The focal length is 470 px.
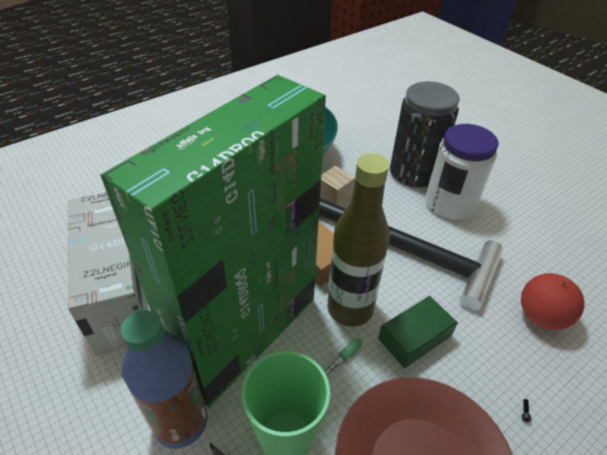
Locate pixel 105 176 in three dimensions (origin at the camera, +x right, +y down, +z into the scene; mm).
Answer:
(-134, -35, 319)

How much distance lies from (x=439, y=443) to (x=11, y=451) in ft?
1.422

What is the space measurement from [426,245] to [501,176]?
24.7cm

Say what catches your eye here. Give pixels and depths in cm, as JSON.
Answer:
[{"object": "plug", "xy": [345, 354], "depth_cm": 54.3}, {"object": "box", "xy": [228, 225], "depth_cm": 37.4}, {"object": "jar", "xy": [422, 130], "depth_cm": 68.7}, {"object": "bolt", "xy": [526, 411], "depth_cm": 50.6}]

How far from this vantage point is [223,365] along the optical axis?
48.7cm

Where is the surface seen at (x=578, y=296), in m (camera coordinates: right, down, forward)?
(0.320, 0.081, 0.549)

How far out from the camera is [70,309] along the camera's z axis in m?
0.480

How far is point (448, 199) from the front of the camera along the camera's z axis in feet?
2.259

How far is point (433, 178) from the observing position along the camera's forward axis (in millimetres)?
698

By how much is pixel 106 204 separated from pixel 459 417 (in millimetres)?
476

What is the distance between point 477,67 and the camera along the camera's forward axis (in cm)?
106.3

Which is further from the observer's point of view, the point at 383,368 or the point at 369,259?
the point at 383,368

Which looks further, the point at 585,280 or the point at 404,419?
the point at 585,280

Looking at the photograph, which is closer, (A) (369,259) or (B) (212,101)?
(A) (369,259)

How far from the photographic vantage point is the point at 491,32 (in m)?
2.388

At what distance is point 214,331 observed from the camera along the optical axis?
0.438m

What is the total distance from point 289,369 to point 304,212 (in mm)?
153

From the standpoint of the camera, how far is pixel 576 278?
0.643m
